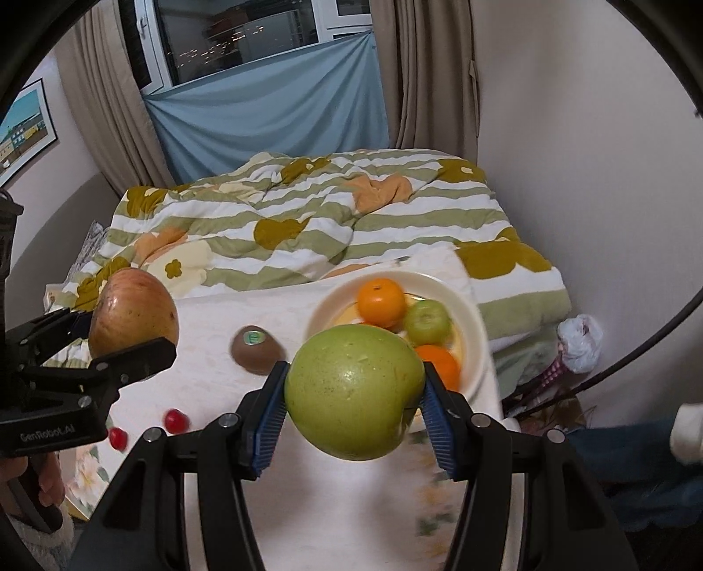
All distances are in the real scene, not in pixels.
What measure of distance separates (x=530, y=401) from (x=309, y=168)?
1.252m

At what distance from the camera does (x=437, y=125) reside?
1106mm

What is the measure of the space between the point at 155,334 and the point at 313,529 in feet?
0.732

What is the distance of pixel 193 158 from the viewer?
4.113 feet

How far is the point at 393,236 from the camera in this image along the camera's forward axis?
28.45 inches

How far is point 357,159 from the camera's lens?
1.050 metres

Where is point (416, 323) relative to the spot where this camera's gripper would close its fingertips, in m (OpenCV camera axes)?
(0.063, -0.013, 0.138)

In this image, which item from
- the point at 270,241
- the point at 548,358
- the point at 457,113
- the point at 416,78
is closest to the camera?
the point at 548,358

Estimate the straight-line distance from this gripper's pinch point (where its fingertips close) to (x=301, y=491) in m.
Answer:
0.182

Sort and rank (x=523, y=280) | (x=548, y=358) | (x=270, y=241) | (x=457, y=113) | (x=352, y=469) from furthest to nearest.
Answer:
(x=457, y=113)
(x=270, y=241)
(x=548, y=358)
(x=523, y=280)
(x=352, y=469)

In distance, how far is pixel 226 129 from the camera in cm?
116.7

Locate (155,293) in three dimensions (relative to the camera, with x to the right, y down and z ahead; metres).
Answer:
(-0.115, -0.004, 0.127)

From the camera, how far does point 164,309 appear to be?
0.130 metres

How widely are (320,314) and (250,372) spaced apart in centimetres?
11.4

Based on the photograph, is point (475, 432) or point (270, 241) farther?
point (270, 241)

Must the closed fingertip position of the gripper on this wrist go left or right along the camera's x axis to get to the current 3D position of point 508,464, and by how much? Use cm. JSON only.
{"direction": "right", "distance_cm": 4.0}

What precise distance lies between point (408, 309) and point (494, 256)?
0.335 meters

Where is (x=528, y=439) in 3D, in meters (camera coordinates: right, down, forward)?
(0.057, 0.045, 0.065)

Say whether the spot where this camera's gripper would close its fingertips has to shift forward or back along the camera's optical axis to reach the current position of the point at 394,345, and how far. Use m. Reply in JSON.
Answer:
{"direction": "back", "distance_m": 0.037}

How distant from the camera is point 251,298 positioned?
387mm

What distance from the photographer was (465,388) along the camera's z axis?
0.769ft

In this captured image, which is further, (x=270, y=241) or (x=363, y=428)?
(x=270, y=241)

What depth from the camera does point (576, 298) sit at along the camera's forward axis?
587mm

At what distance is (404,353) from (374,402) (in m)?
0.020

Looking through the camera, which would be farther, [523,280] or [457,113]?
[457,113]

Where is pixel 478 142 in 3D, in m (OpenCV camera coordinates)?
(0.602, -0.758, 1.025)

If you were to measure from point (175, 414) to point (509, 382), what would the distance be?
0.668 m
